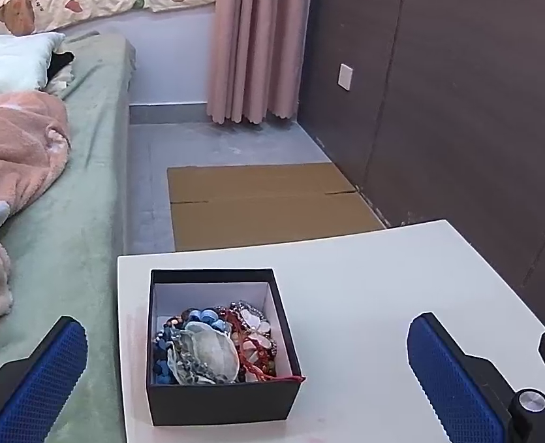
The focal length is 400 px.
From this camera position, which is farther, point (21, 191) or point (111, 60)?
point (111, 60)

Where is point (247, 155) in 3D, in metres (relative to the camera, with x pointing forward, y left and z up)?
(1.656, 0.102, 0.273)

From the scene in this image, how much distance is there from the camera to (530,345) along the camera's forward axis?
363 mm

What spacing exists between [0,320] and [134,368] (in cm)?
15.1

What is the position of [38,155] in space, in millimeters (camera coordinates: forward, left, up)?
(537, 358, 99)

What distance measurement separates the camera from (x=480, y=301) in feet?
1.382

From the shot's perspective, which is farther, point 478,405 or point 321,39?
point 321,39

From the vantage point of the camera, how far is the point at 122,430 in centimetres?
26.7

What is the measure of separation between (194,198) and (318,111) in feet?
2.525

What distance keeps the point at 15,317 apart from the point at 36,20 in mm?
1625

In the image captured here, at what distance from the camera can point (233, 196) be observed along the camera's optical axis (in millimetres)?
1397

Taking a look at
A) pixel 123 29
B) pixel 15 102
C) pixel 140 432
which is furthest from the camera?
pixel 123 29

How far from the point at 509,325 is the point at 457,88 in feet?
2.481

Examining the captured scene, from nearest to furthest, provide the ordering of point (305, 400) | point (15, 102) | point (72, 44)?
point (305, 400) < point (15, 102) < point (72, 44)

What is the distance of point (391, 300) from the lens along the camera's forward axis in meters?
0.417

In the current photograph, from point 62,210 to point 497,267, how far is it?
3.026ft

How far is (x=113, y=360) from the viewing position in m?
0.327

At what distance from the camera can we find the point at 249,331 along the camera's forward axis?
330 millimetres

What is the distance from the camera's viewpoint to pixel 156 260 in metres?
0.423

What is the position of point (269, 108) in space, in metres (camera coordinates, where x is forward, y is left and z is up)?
(1.905, 0.009, 0.547)

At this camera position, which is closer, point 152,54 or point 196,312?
point 196,312

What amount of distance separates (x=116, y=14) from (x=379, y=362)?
1.725m

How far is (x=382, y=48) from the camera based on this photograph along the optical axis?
1240 millimetres
